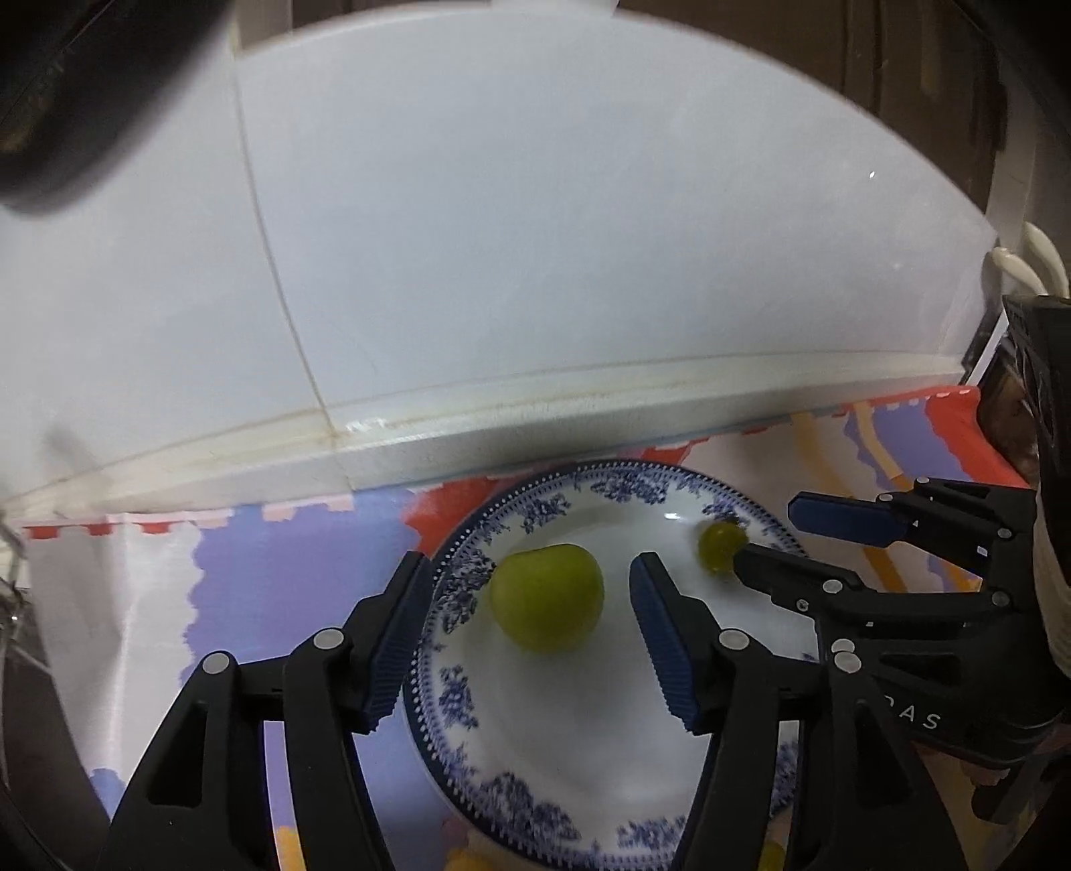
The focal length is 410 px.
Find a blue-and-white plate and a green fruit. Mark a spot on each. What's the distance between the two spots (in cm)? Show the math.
Blue-and-white plate: at (563, 754), depth ~ 14.1 cm
Green fruit: at (548, 591), depth ~ 15.2 cm
Gap across the image ~ 7.6 cm
Depth gap = 15.2 - 14.1 = 1.1 cm
Total distance = sqrt(gap across the image**2 + depth gap**2) = sqrt(7.6**2 + 1.1**2) = 7.7 cm
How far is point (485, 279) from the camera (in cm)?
17.2
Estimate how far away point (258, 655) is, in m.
0.164
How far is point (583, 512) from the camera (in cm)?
22.2
